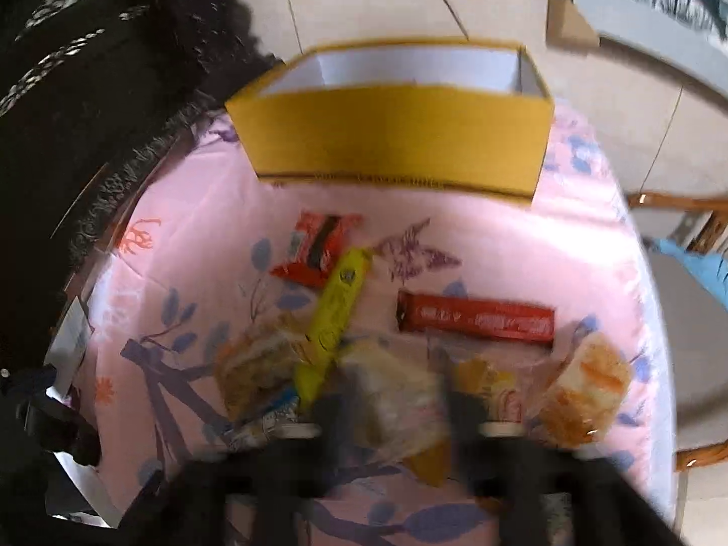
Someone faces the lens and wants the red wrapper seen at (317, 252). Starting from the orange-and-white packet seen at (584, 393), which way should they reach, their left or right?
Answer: right
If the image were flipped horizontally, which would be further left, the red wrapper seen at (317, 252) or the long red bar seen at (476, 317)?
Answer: the long red bar
